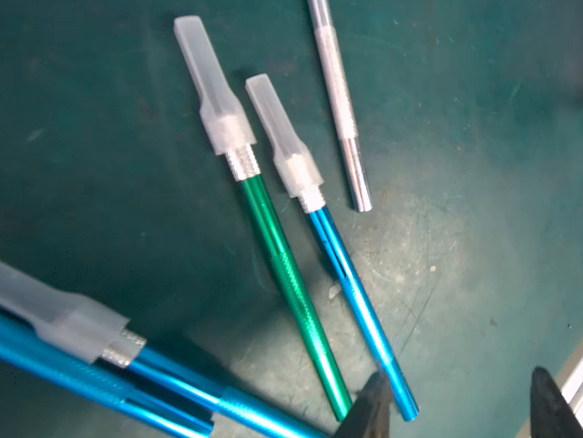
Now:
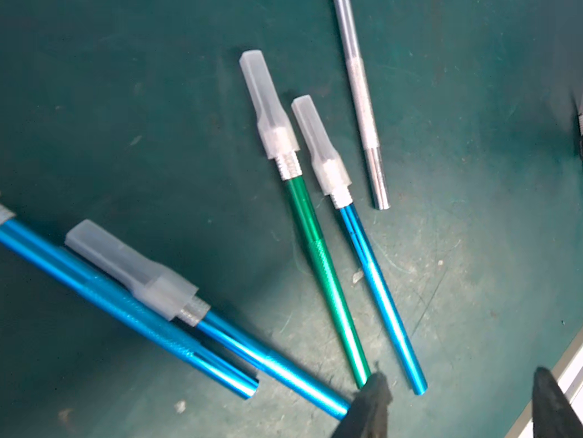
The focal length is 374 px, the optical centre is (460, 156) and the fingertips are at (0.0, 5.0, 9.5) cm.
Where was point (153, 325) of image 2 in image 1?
[67, 370]
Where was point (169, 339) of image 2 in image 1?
[91, 385]
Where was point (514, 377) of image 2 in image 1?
[516, 389]
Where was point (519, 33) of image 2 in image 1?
out of view
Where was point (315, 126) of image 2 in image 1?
[275, 113]
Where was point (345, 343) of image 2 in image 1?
[320, 369]
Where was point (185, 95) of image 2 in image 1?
[100, 75]
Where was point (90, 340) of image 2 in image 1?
out of view
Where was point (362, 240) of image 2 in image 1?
[338, 249]
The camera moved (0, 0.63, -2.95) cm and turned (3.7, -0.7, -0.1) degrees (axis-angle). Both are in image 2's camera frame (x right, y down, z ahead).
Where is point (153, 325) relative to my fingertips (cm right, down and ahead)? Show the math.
Match in image 1: (67, 370)
Lens distortion: small
With the camera's turn undone = (67, 370) rotated by (-3.7, 0.7, 0.1) degrees = (61, 400)
Disparity in x = 61 - 153 = -92 px
Pixels from centre = 61 - 460 = -399 px
Depth = (focal length × move right - pixels from centre × move ahead) / disparity = (374 × 0 - (-399) × (-2.95)) / (-92) = (0 - 1177.05) / (-92) = -1177.05 / (-92) = 12.8 cm
Right of the camera ≈ -10.6 cm
Down from the camera ≈ 5.4 cm
From the fingertips = (right, down, depth) - fingertips = (-10.6, 5.4, 12.8) - (0.0, 5.0, 9.5) = (-10.6, 0.4, 3.3) cm
Is that point where the fingertips would close? no
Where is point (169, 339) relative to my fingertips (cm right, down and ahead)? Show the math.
Match in image 1: (91, 385)
Lens distortion: small
With the camera's turn undone = (91, 385) rotated by (-3.7, 0.7, 0.1) degrees = (84, 416)
Disparity in x = 84 - 169 = -85 px
Pixels from centre = 84 - 460 = -376 px
Depth = (focal length × move right - pixels from centre × move ahead) / disparity = (374 × 0 - (-376) × (-2.95)) / (-85) = (0 - 1109.2) / (-85) = -1109.2 / (-85) = 13.0 cm
Right of the camera ≈ -10.2 cm
Down from the camera ≈ 6.0 cm
From the fingertips = (right, down, depth) - fingertips = (-10.2, 6.0, 13.0) - (0.0, 5.0, 9.5) = (-10.2, 1.0, 3.5) cm
Is that point where the fingertips would close? no
